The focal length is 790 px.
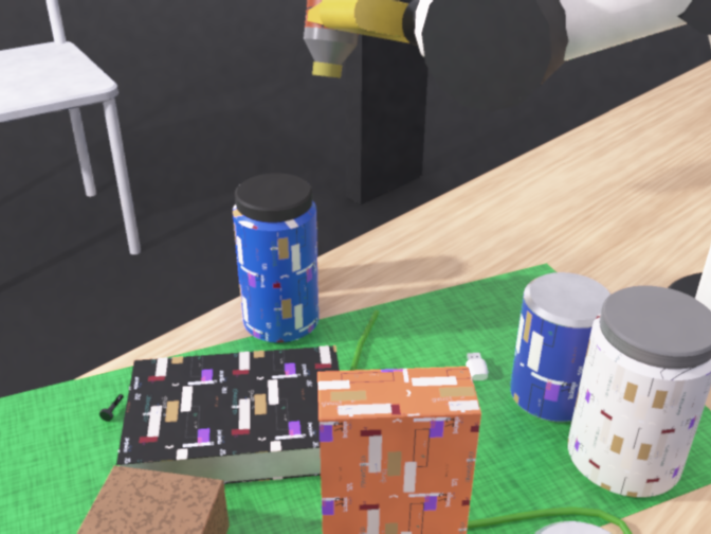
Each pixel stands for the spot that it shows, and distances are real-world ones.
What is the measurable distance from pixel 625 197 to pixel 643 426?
0.510 meters

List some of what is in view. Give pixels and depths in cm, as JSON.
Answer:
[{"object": "jar", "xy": [277, 256], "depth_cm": 70.6}, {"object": "book", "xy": [226, 414], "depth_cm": 64.1}, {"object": "can", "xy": [554, 343], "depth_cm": 63.2}]

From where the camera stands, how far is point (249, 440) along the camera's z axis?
61.8cm

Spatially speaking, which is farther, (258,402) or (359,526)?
(258,402)

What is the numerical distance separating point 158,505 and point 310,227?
0.909ft

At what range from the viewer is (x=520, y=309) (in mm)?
813

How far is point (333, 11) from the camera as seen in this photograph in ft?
2.316

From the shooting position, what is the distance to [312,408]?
0.647 metres

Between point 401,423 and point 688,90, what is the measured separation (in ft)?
3.645

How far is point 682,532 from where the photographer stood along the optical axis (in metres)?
0.586

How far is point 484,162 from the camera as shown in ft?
8.473

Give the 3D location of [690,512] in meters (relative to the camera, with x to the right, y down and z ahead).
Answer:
(0.254, 0.186, 0.602)

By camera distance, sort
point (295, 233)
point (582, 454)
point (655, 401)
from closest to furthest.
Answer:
point (655, 401), point (582, 454), point (295, 233)

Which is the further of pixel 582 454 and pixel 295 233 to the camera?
pixel 295 233

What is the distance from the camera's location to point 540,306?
0.633 metres

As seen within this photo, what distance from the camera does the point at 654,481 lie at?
59.7cm

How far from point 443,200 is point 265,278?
358mm

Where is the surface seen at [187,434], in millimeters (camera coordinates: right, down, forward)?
(-131, 131, 622)
